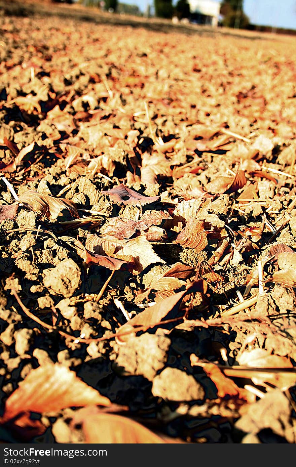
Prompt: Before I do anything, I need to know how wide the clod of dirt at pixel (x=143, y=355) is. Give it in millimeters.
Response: 42 millimeters.

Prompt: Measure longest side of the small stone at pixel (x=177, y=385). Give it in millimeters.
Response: 35 millimeters.

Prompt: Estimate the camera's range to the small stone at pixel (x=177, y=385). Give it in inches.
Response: 11.7 inches.

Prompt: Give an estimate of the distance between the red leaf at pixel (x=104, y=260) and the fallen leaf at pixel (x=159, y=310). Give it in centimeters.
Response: 6.3 centimeters.

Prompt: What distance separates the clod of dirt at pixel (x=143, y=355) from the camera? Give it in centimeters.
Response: 31.3 centimeters.

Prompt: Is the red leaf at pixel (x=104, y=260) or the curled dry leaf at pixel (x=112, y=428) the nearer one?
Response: The curled dry leaf.

